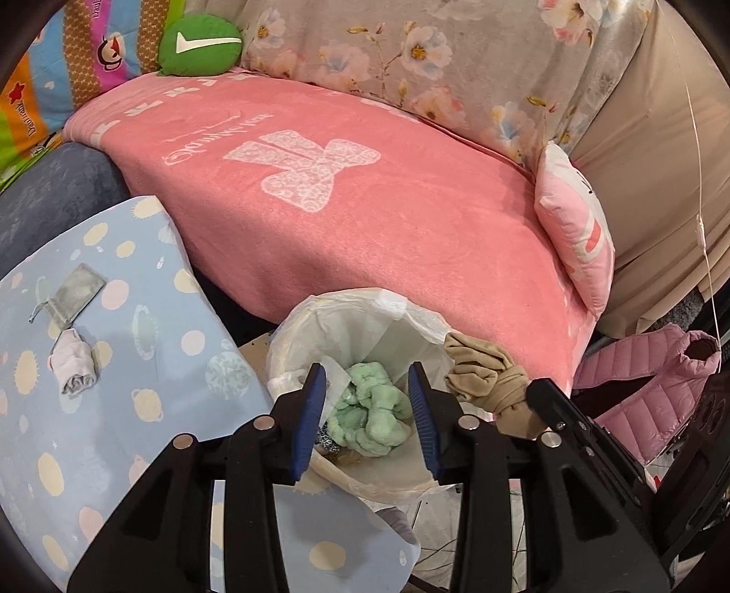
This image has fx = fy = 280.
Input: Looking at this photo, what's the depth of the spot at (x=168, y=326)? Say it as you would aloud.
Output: twenty-six centimetres
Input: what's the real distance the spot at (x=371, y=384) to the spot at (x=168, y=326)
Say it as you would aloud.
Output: thirty-one centimetres
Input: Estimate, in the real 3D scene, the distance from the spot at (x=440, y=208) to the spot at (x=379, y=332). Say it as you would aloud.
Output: twenty-five centimetres
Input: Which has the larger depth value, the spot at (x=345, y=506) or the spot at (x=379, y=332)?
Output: the spot at (x=379, y=332)
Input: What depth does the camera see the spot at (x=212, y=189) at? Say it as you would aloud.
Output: thirty-six centimetres
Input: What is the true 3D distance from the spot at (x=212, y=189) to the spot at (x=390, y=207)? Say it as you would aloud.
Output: twenty-eight centimetres
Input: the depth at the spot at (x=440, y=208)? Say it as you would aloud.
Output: forty-eight centimetres
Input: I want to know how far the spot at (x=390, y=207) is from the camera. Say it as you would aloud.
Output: forty-four centimetres
